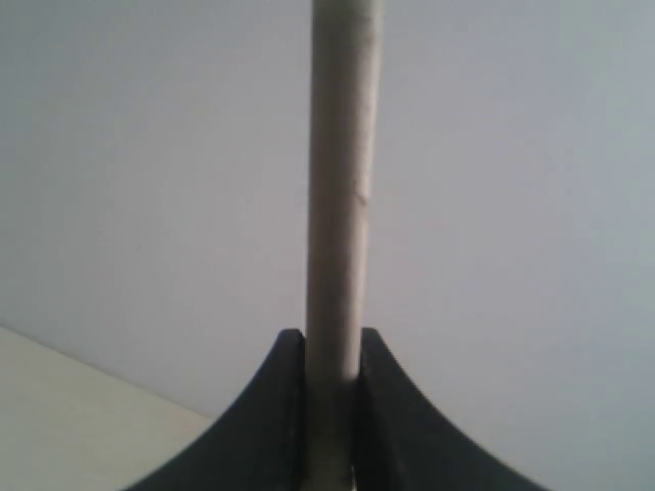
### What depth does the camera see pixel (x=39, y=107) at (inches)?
16.4 in

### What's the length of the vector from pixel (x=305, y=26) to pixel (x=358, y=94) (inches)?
14.3 in

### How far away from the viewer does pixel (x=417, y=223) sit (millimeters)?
458 mm

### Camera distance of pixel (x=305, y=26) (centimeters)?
40.7 cm

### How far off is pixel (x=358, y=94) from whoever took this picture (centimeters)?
7.4 cm

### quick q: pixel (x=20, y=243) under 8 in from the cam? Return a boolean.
false

